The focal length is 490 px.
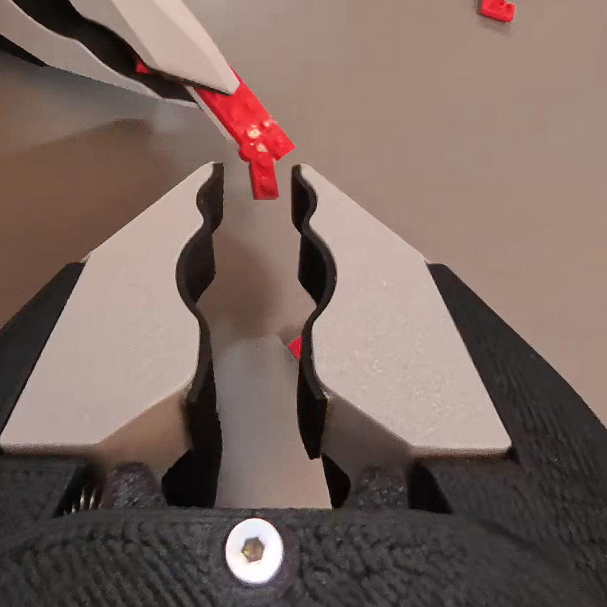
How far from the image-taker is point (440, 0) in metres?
0.225

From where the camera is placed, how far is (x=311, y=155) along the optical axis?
0.648 feet

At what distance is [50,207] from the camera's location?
0.170m

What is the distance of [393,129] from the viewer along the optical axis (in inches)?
8.19

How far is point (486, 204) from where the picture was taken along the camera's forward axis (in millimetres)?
214

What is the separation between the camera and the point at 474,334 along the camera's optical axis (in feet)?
0.280

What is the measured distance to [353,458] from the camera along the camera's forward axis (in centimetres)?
7.9

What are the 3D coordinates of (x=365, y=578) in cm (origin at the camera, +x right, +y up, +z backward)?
(0.6, -2.6, -5.5)

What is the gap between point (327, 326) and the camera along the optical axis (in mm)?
85

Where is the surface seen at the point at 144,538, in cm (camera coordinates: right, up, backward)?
(-1.7, -2.3, -5.5)

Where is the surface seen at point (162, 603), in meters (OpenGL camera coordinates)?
(-0.014, -0.027, -0.052)

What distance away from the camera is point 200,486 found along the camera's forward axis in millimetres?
173
